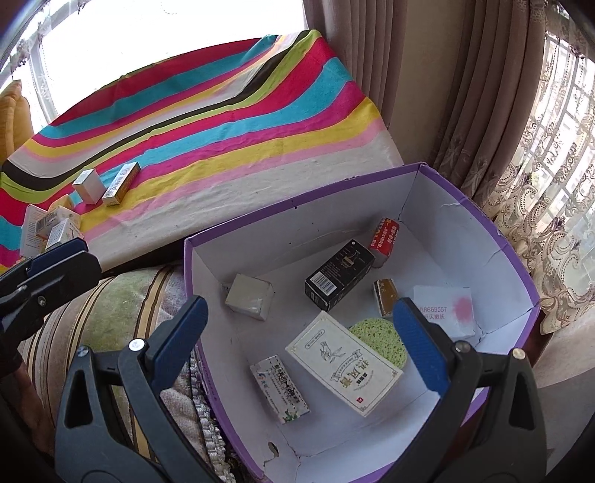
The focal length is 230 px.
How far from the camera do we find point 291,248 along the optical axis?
0.276 metres

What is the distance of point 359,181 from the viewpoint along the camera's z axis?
24.1cm

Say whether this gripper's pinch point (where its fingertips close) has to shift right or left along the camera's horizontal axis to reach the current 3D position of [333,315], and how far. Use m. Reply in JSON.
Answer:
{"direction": "right", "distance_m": 0.036}

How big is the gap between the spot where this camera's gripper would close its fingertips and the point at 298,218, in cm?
12.2

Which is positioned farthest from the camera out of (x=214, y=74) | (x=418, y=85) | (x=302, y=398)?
(x=418, y=85)

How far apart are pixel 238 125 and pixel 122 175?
20.7 cm

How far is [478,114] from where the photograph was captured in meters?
0.532

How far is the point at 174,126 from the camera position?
0.376 metres

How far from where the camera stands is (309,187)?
240 mm

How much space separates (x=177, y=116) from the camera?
0.414 metres

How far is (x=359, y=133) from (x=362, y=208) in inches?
4.57

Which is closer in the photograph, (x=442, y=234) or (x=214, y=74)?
(x=442, y=234)

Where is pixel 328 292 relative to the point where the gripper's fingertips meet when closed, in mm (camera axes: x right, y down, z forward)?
(28, 30, 108)

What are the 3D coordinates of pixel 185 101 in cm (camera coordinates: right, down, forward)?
(-31.1, -34.5, 48.3)

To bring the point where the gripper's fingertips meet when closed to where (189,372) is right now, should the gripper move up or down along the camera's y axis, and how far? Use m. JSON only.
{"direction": "down", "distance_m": 0.065}

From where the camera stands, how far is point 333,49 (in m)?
0.356

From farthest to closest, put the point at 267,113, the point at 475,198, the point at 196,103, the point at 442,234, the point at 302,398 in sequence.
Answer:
the point at 475,198, the point at 196,103, the point at 267,113, the point at 442,234, the point at 302,398

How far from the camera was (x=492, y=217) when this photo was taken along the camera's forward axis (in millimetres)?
788

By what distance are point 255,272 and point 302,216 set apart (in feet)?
0.315

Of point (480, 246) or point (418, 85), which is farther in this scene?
point (418, 85)

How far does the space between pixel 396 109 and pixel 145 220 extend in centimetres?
74.9

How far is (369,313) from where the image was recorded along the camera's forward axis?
0.252 m

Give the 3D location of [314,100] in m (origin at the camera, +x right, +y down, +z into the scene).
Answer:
(0.023, -0.229, 0.354)

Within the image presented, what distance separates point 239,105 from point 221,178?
0.855 feet

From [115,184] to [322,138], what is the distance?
1.013ft

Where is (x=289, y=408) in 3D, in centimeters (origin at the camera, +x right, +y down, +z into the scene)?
(-1.2, 17.3, 17.3)

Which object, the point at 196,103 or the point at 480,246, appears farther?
the point at 196,103
